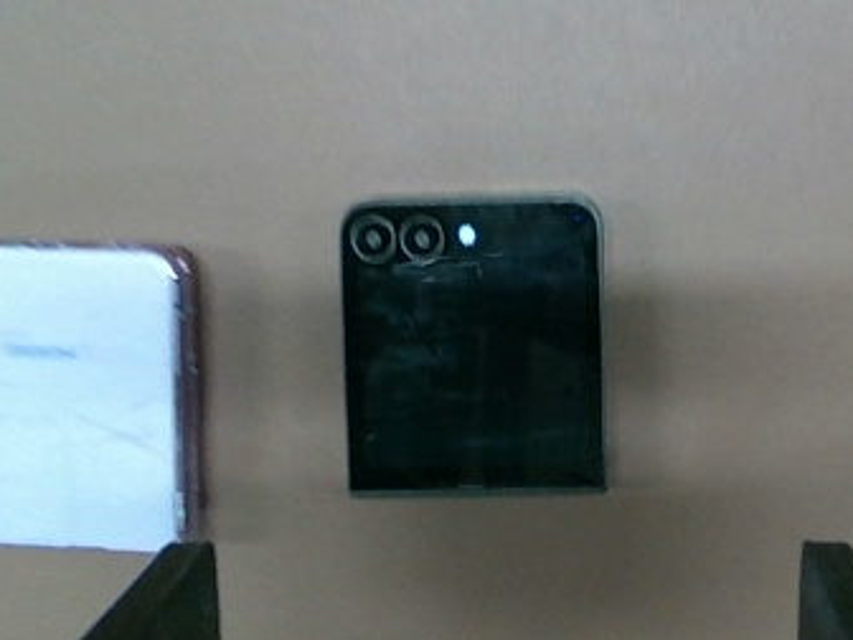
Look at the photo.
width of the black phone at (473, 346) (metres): 0.070
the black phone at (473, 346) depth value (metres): 0.267
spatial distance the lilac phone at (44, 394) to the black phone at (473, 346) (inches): 4.7
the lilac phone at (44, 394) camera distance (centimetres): 26.9
